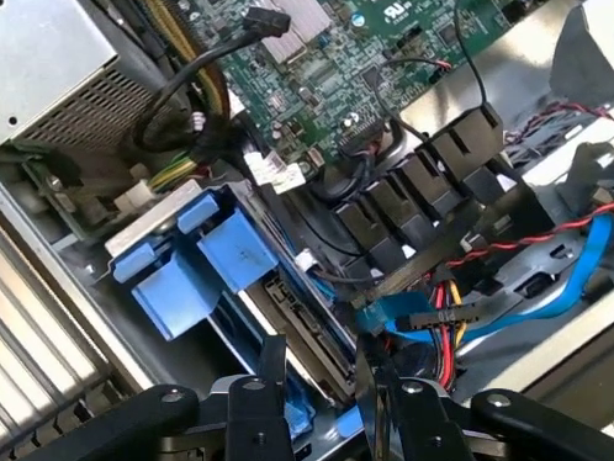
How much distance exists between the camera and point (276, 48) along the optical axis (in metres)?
0.31

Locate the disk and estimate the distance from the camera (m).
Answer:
[308,340], 0.203 m

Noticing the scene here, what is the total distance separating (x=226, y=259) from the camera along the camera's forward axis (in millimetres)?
191

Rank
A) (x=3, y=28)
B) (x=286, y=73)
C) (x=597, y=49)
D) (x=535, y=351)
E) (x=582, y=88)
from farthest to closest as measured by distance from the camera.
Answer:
(x=286, y=73) > (x=582, y=88) > (x=597, y=49) > (x=535, y=351) > (x=3, y=28)

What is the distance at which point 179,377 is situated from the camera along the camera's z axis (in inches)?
8.30

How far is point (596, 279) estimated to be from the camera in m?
0.20

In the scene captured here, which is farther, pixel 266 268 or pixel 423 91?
pixel 423 91

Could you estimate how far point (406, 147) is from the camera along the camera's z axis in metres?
0.34

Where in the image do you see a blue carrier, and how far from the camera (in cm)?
[192,265], 20.6 cm

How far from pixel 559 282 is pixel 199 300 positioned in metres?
0.16

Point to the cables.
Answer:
(444,340)

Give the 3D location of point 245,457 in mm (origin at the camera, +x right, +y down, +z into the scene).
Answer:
(-10, 38, 80)

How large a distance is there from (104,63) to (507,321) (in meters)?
0.19

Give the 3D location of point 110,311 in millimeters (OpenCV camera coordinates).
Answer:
(-78, 32, 190)

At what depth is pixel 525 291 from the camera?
0.25 m

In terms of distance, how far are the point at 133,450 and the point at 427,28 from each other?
12.42 inches

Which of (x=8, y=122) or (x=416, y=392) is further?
(x=8, y=122)

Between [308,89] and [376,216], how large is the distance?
0.11 meters

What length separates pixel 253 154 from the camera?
269 millimetres

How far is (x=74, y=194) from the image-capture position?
21.0 cm
